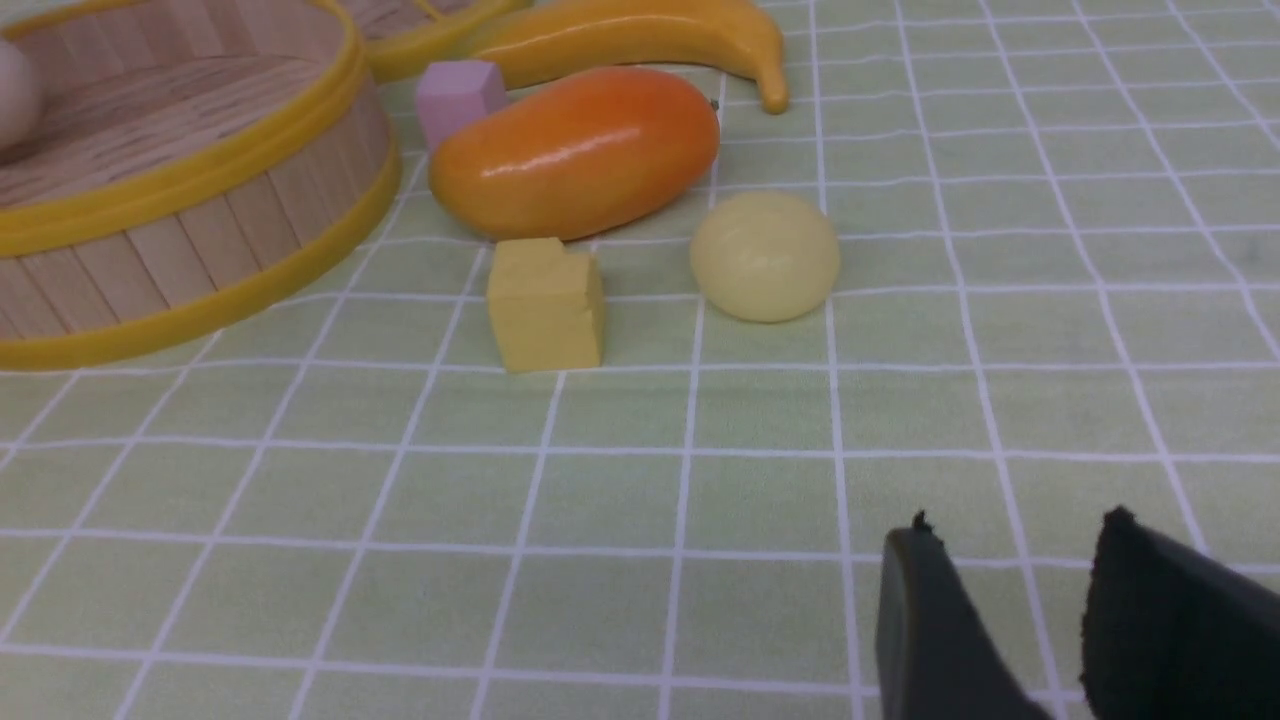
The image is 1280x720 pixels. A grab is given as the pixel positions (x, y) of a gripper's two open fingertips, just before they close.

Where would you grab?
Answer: [[662, 296], [867, 261]]

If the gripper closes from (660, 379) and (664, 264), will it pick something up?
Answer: No

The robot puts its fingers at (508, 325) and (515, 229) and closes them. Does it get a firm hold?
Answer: No

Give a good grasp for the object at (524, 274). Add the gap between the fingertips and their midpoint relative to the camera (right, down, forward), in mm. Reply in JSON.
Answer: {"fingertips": [[477, 330], [633, 318]], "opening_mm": 59, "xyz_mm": [-39, -19, 337]}

